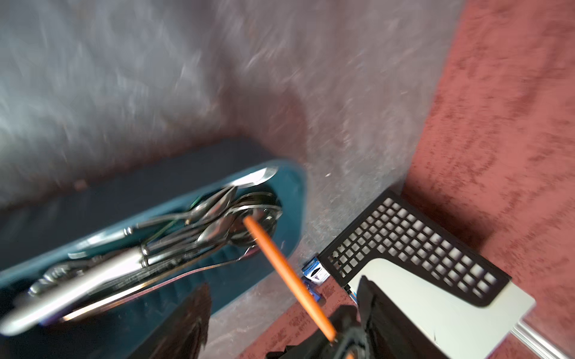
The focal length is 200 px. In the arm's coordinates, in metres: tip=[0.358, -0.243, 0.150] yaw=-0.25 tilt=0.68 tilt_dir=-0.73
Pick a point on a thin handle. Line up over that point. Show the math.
Thin handle: pixel (287, 271)
Spot straight below the gripper: (197, 153)
Offset right in the image ≈ 0.014 m
Offset up in the image ≈ -0.032 m
Image right, in the arm's axes = (cos(yaw), sin(yaw)) = (cos(-0.25), sin(-0.25)) = (0.969, -0.247)
Image up, in the arm's axes = (-sin(yaw), cos(yaw)) = (0.247, 0.969)
Move = offset right × image right + offset up × image up = 0.014 × (0.969, -0.247) + (-0.032) × (0.247, 0.969) = (0.006, -0.034) m
Goal = tip + move = (0.358, -0.243) + (0.006, -0.034) = (0.364, -0.277) m
Length of the move = √(0.006² + (-0.034)²) = 0.035 m
Lined up to begin with (within 0.02 m)? 0.035 ≥ 0.02, so no
